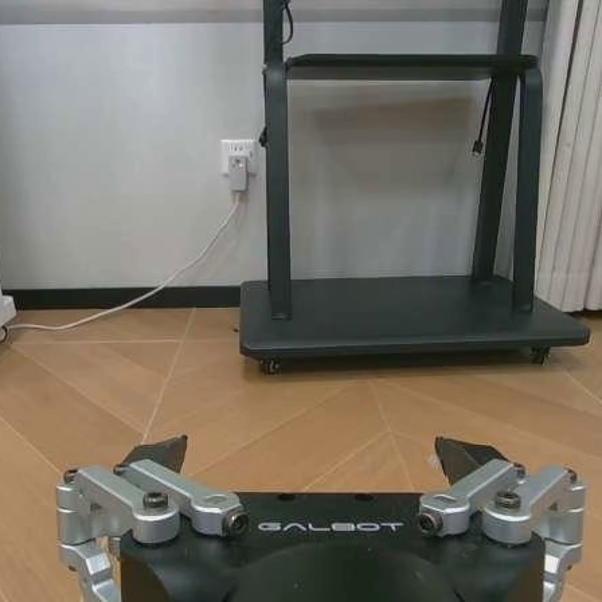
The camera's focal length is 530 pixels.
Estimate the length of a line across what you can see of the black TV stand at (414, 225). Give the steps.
Actual size ≈ 55.9 cm
Edge pixels: (414, 55), (414, 352)
Size in pixels = 352 − 55 = 297 px
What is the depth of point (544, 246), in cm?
126.4
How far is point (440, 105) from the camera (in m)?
1.287
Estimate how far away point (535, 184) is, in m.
1.091
